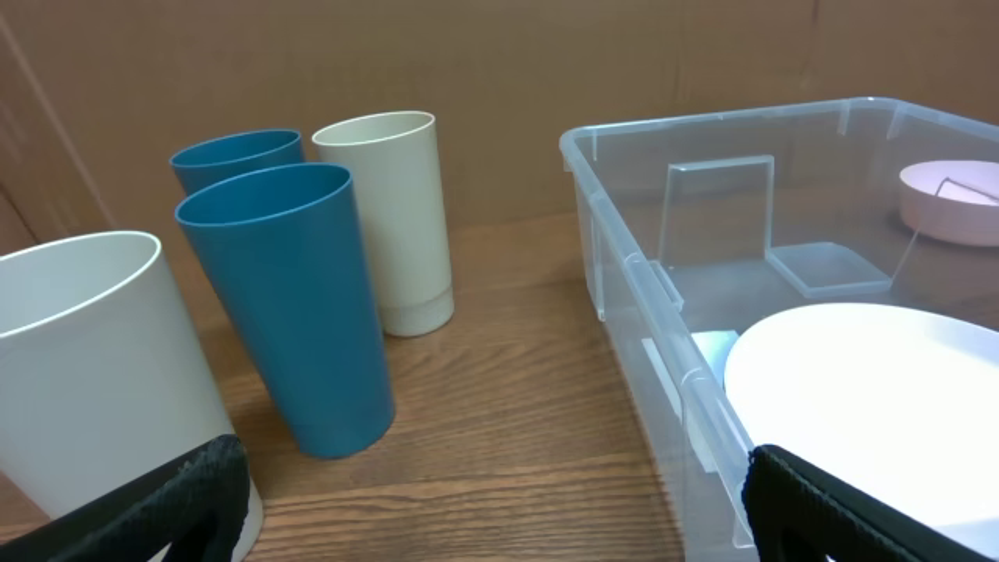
<question>If you faced the camera, which of your ears, left or right, would be farther from the blue cup at <269, 224>?</question>
<answer>left</answer>
<question>For someone behind the camera facing the same way, is the blue cup at <269, 224> on their left-hand side?</question>
<answer>yes</answer>
